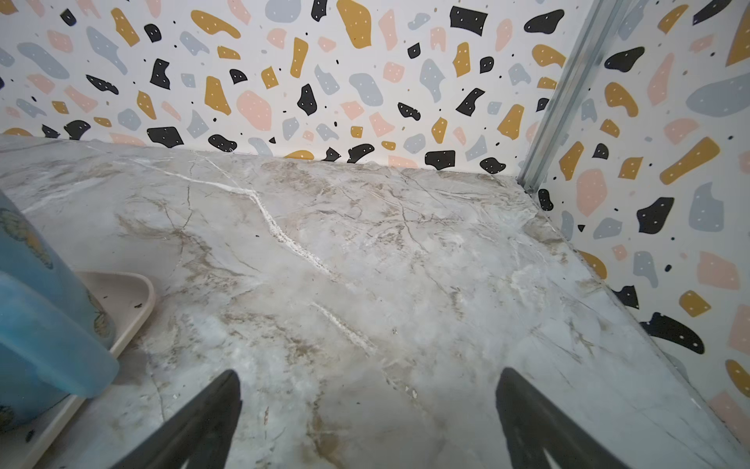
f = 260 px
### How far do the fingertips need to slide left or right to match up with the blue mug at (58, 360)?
The sideways correction needed to align the end effector with the blue mug at (58, 360) is 0.148 metres left.

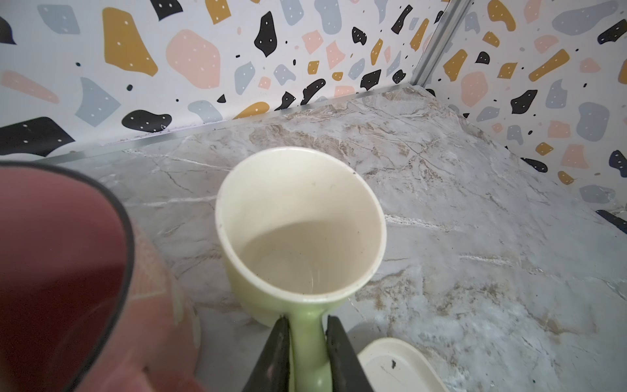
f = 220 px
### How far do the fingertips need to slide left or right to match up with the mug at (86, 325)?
The sideways correction needed to align the end effector with the mug at (86, 325) is 0.134 metres left.

